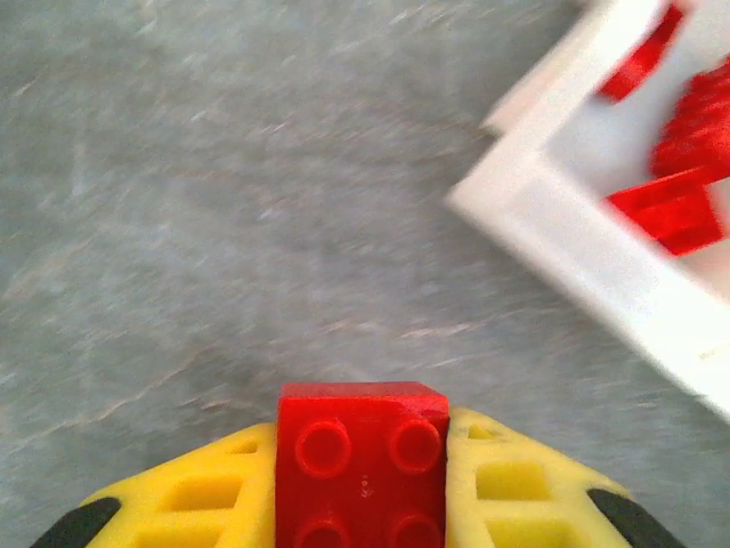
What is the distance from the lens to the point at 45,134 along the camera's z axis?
0.471 feet

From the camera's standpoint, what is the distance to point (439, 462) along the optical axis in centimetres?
7.4

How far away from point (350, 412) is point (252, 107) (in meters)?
0.128

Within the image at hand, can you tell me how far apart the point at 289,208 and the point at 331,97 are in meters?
0.048

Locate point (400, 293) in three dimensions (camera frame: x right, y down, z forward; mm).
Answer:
(15, 7, 167)

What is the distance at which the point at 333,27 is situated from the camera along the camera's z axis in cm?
17.9

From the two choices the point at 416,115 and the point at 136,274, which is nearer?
the point at 136,274

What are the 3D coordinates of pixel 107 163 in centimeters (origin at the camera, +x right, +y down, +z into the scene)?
(-8.3, -3.7, 14.7)

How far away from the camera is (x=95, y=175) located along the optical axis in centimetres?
14.5

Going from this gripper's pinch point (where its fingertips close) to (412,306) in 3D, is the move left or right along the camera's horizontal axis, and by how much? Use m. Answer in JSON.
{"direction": "right", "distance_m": 0.018}

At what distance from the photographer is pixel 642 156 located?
0.681 feet

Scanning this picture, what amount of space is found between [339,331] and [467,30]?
144 millimetres

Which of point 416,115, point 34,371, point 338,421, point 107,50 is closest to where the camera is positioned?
point 338,421

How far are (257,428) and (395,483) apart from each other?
2.8 centimetres

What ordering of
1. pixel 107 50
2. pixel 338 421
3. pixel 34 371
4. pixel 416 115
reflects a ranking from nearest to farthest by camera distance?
1. pixel 338 421
2. pixel 34 371
3. pixel 107 50
4. pixel 416 115

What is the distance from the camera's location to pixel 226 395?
0.145m

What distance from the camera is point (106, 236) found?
0.470 feet

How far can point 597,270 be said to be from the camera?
0.485 ft

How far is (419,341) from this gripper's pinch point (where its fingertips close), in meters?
0.075

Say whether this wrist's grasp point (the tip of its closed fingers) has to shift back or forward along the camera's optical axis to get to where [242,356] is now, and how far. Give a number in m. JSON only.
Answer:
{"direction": "forward", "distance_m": 0.054}

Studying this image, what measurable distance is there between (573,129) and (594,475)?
174 millimetres

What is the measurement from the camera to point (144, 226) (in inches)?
5.78

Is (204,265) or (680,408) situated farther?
(680,408)

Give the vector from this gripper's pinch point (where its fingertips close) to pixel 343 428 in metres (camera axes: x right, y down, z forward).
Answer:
(-0.004, -0.010, -0.020)

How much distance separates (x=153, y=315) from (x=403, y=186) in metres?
0.101

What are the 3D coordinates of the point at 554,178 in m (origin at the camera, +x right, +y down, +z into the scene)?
(0.061, -0.030, 0.139)

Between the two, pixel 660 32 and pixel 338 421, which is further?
pixel 660 32
